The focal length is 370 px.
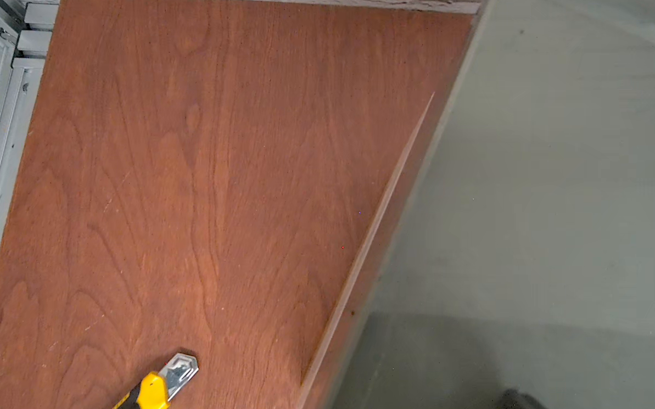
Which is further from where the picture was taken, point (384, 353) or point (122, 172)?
point (122, 172)

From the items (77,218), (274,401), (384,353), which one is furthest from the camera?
(77,218)

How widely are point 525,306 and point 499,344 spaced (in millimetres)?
13

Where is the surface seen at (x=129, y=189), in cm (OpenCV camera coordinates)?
(-17.8, -1.3, 33.3)

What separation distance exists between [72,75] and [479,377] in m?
0.418

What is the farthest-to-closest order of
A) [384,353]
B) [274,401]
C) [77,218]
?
[77,218]
[274,401]
[384,353]

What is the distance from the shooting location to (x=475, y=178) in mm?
112

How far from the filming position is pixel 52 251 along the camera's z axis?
0.320 m

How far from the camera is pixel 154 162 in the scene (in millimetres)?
338

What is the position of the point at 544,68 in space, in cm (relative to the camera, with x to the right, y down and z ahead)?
(7.3, -4.3, 12.3)

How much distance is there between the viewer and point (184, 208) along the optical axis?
0.328m

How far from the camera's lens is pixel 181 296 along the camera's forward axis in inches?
12.25

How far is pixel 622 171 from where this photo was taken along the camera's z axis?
117 millimetres

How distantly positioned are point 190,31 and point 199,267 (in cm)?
22.0

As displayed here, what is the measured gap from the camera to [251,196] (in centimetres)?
33.0

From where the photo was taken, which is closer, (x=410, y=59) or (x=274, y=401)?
(x=274, y=401)

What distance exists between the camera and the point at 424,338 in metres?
0.100

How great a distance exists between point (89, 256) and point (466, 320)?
1.070ft

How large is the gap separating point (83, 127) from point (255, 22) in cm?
18.8

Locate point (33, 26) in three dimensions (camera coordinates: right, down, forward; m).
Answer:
(-0.315, -0.179, 0.395)

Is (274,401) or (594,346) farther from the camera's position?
(274,401)

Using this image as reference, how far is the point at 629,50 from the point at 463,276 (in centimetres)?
10.1

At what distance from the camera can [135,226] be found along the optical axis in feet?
1.065
